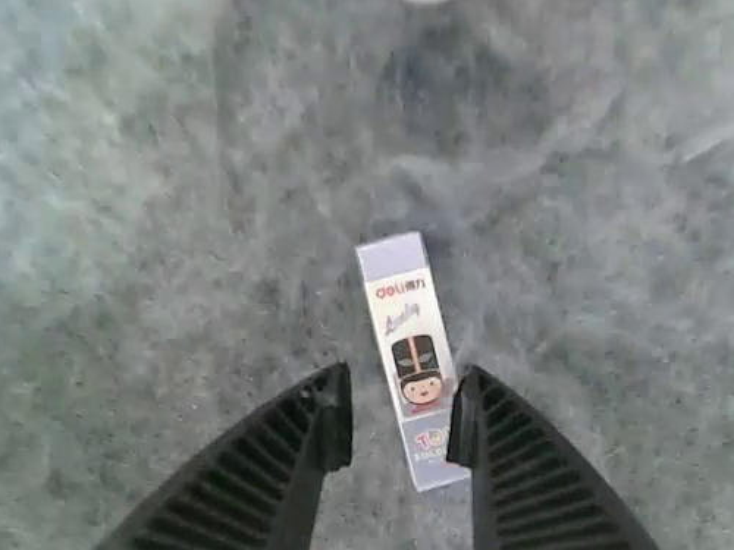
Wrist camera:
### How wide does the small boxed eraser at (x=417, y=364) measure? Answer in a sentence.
A gripper closing on the small boxed eraser at (x=417, y=364) needs an opening of about 0.016 m.

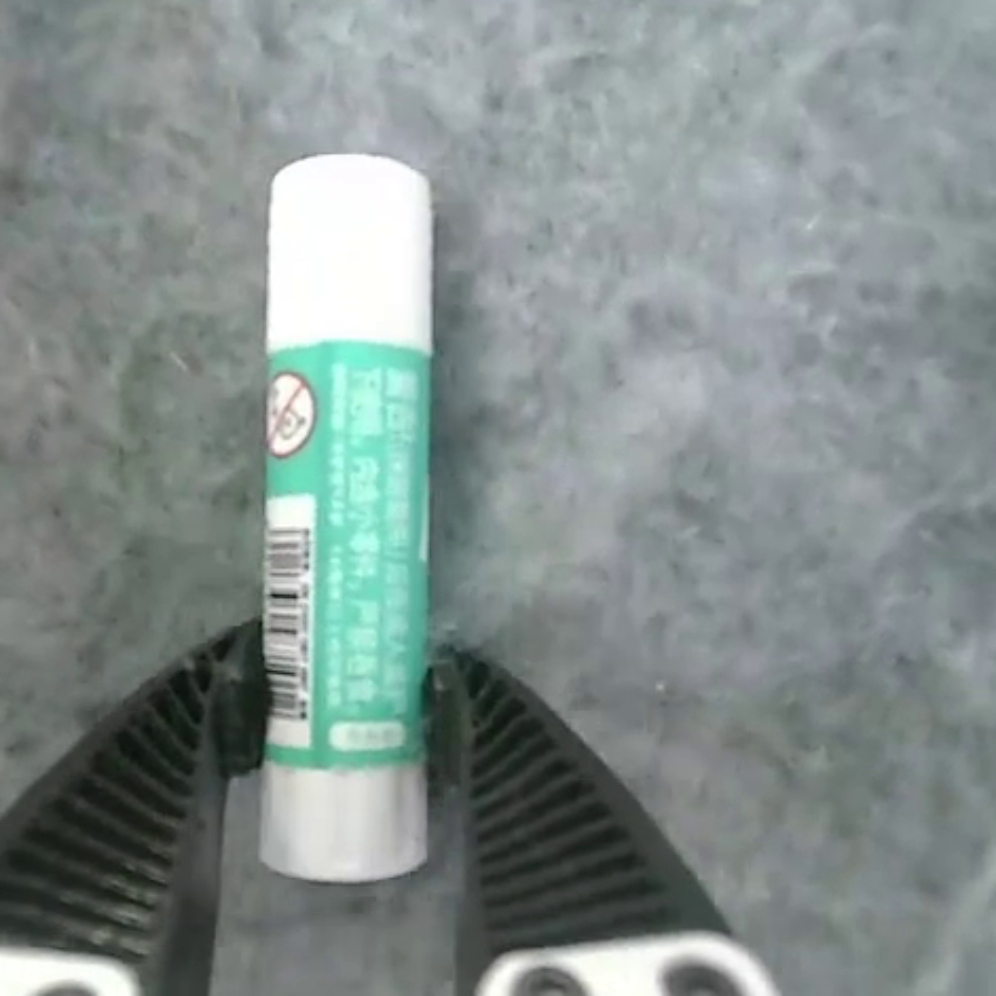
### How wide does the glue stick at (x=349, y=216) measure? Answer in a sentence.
A gripper closing on the glue stick at (x=349, y=216) needs an opening of about 0.021 m.

